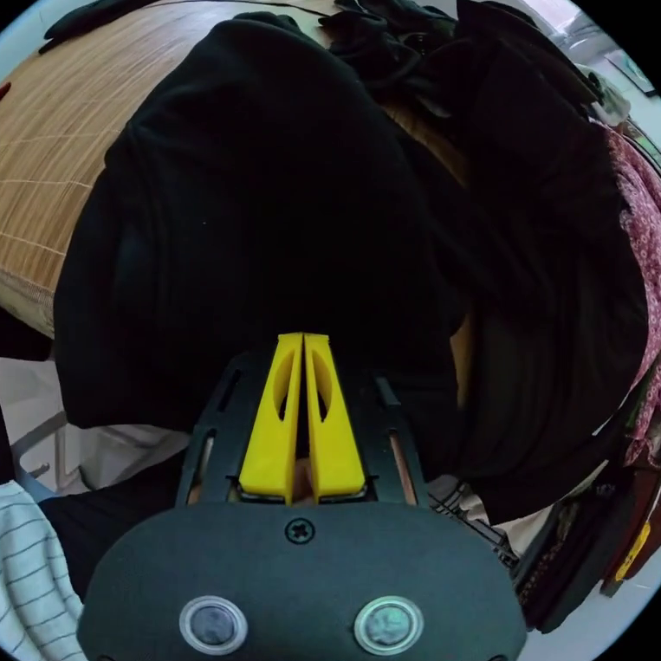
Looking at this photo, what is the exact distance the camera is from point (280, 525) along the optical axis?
1.67 inches

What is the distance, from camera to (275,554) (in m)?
0.037

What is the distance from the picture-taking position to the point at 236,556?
0.114 feet

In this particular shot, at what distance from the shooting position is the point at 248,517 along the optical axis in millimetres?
43

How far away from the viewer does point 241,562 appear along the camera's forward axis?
3.4 cm

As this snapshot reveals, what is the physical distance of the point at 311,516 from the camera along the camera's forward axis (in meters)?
0.045

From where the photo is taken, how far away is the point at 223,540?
37mm
